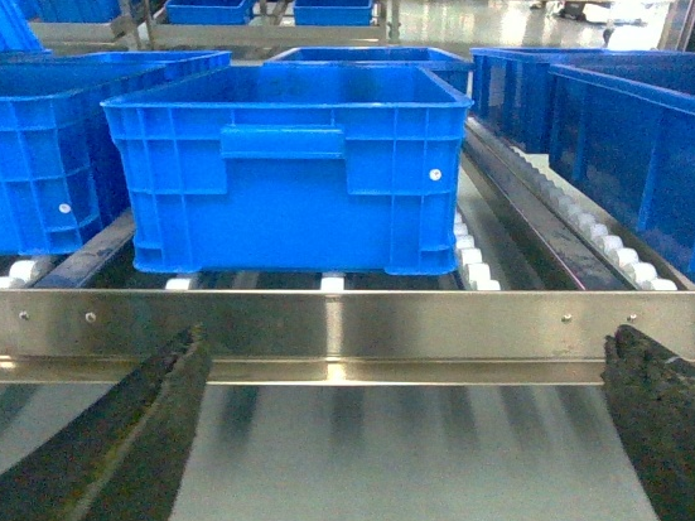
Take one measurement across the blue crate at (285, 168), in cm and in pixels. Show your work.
Physical size: about 29.8 cm
Edges: (124, 167), (456, 170)
Apparent size = sqrt((456 - 124)^2 + (170 - 167)^2) = 332 px
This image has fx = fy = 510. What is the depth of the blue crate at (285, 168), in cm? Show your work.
Depth = focal length * physical size / apparent size = 510 * 29.8 / 332 = 45.8 cm
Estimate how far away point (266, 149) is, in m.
0.422
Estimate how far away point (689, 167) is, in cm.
49.2
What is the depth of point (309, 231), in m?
0.473
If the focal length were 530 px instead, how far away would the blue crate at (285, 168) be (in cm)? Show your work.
Depth = focal length * physical size / apparent size = 530 * 29.8 / 332 = 47.6 cm
